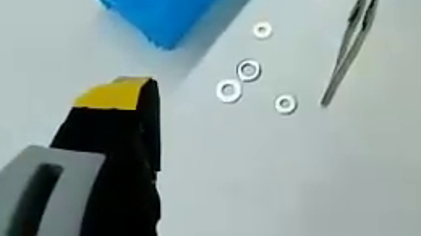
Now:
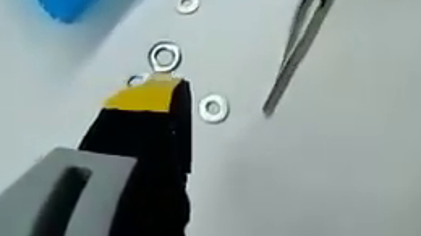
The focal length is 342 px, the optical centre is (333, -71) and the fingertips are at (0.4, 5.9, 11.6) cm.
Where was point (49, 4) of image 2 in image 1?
[152, 35]
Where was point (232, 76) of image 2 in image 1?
[298, 81]
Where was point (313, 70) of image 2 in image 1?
[360, 76]
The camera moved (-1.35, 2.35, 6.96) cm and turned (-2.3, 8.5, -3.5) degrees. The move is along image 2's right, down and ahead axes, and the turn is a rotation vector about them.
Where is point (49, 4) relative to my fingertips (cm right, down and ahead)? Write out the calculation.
Same point in image 1: (152, 35)
Lens distortion: too large to triangulate
Depth ≈ 14.1 cm
Right of the camera ≈ -16.2 cm
Down from the camera ≈ 4.2 cm
From the fingertips = (right, down, depth) - fingertips = (-16.2, 4.2, 14.1) - (0.4, 5.9, 11.6) = (-16.6, -1.7, 2.5) cm
Would the fingertips close on that exact spot? no
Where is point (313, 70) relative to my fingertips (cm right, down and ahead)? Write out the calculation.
Same point in image 1: (360, 76)
Lens distortion: too large to triangulate
Depth ≈ 17.4 cm
Right of the camera ≈ -1.1 cm
Down from the camera ≈ 7.7 cm
From the fingertips = (right, down, depth) - fingertips = (-1.1, 7.7, 17.4) - (0.4, 5.9, 11.6) = (-1.5, 1.8, 5.8) cm
Would the fingertips close on that exact spot? no
